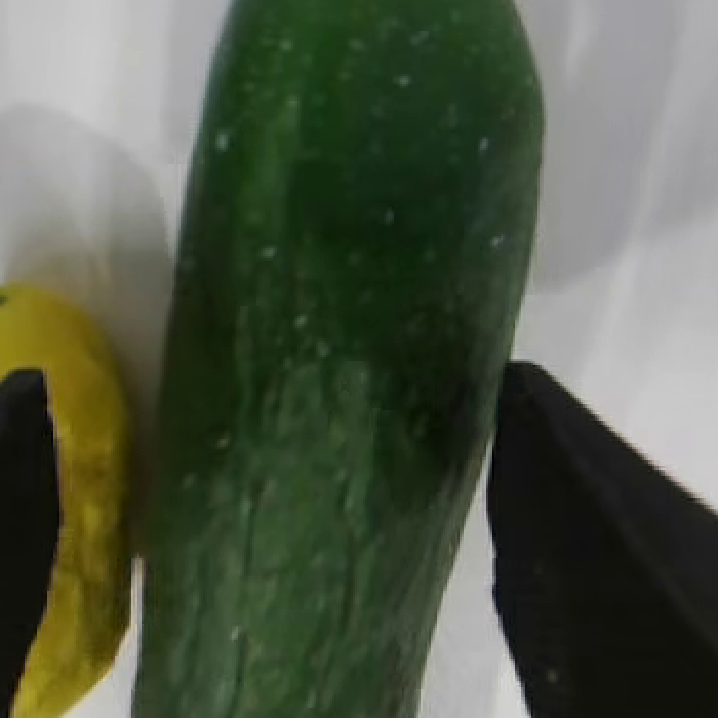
Q: Relative to my gripper, is the lemon at (83, 479) on the left or the right? Return JSON.
A: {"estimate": "left"}
Q: Tell me the distance from the camera to the lemon at (83, 479). Measure in centimeters. Return JSON.
A: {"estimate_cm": 17.0}
